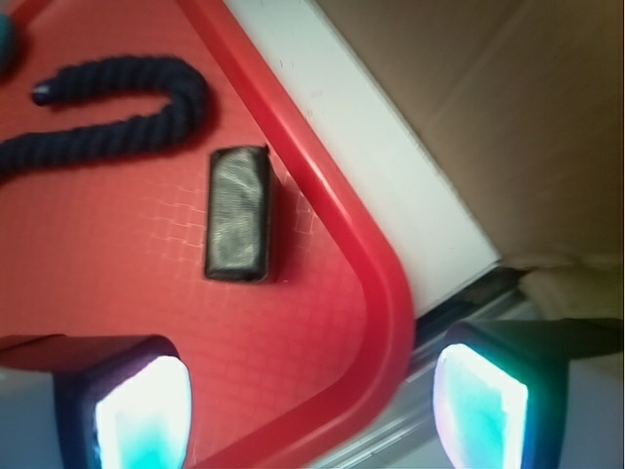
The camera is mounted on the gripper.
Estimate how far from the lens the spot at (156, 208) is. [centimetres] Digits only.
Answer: 15.7
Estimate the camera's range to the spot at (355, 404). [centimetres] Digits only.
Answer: 13.2
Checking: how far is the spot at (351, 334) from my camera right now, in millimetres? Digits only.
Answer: 149
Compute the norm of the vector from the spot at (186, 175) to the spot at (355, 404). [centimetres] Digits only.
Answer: 13.0
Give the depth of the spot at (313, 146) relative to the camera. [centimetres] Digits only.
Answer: 14.3
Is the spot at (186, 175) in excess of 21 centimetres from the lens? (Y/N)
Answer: N.
